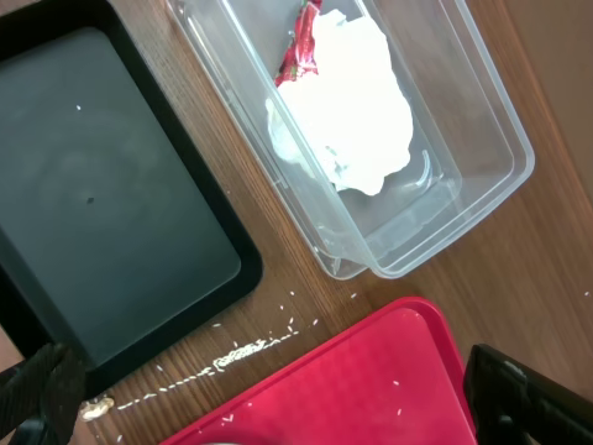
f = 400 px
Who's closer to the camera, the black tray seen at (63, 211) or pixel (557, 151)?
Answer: black tray seen at (63, 211)
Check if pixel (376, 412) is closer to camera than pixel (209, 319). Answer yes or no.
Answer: no
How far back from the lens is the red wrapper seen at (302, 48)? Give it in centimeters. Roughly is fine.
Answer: 36
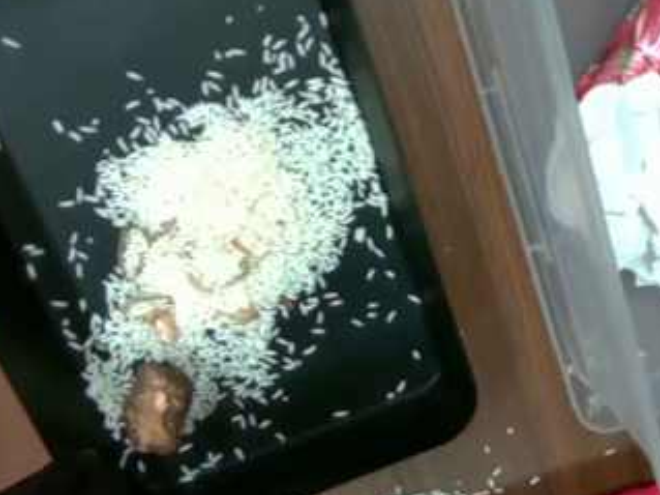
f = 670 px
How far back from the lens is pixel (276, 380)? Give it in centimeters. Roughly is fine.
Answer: 35
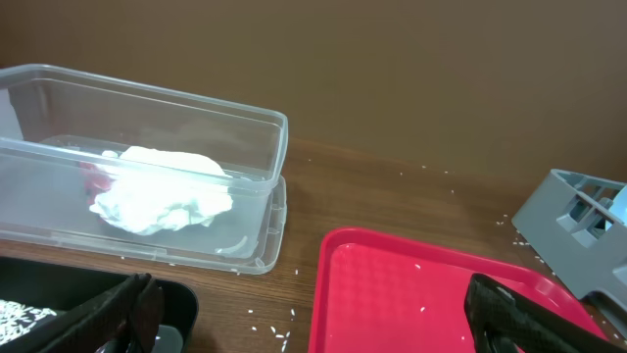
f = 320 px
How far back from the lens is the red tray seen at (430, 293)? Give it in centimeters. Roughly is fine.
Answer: 34
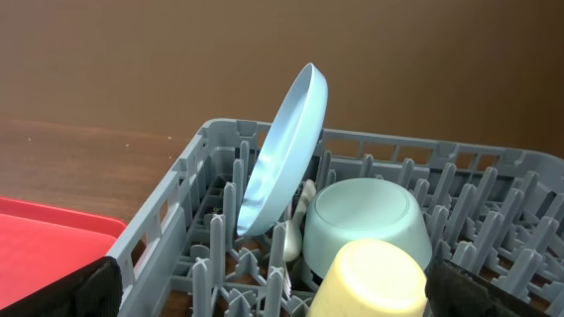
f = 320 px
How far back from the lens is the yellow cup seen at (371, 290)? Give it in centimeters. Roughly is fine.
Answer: 18
